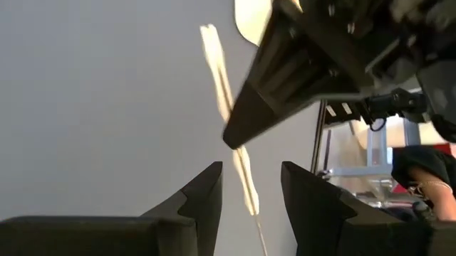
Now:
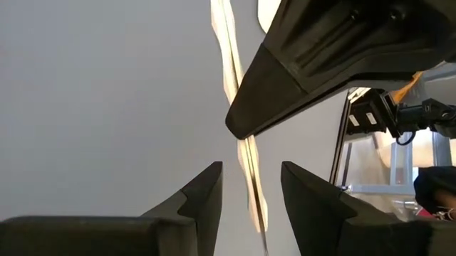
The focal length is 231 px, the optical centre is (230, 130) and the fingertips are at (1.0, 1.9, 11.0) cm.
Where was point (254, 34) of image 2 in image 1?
[237, 44]
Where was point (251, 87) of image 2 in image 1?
[240, 113]
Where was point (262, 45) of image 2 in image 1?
[246, 82]
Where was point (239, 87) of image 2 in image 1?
[231, 110]
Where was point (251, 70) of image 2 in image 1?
[240, 101]
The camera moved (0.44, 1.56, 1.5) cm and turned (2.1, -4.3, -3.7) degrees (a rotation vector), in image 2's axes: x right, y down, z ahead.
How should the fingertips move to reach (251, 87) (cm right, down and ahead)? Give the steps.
In image 1: (240, 113)
Lens distortion: small
Without the rotation = (240, 113) rotated by (-2.1, 4.3, 3.7) degrees = (258, 123)
Shift in y = 123 - 87 = 36 px
Pixels from centre = 123 - 130 = -7 px
Depth = (focal length · move down - pixels from centre · move ahead) / shift = (231 · 1.56 - (-7) · 1.5) / 36 = (360.36 - (-10.5)) / 36 = 370.86 / 36 = 10.3 cm
Right of the camera = (x - centre x) · depth / focal length = (251 - 230) · 10.3 / 231 = 0.9 cm
Down from the camera = (y - centre y) · depth / focal length = (87 - 130) · 10.3 / 231 = -1.9 cm
Offset = (right, down, depth) - fingertips = (0.9, -1.9, 10.3) - (1.0, 1.9, 11.0) = (-0.1, -3.8, -0.7) cm
Between the fingers? no
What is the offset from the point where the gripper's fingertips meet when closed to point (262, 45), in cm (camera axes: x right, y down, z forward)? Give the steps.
In image 1: (246, 82)
Lens distortion: small
Without the rotation = (246, 82) rotated by (-2.1, 4.3, 3.7) degrees = (266, 92)
Shift in y = 92 - 45 = 47 px
Pixels from centre = 92 - 130 = -38 px
Depth = (focal length · move down - pixels from centre · move ahead) / shift = (231 · 1.56 - (-38) · 1.5) / 47 = (360.36 - (-57)) / 47 = 417.36 / 47 = 8.9 cm
Right of the camera = (x - centre x) · depth / focal length = (262 - 230) · 8.9 / 231 = 1.2 cm
Down from the camera = (y - centre y) · depth / focal length = (45 - 130) · 8.9 / 231 = -3.3 cm
Offset = (right, down, depth) - fingertips = (1.2, -3.3, 8.9) - (1.0, 1.9, 11.0) = (0.2, -5.2, -2.1) cm
Between the fingers? no
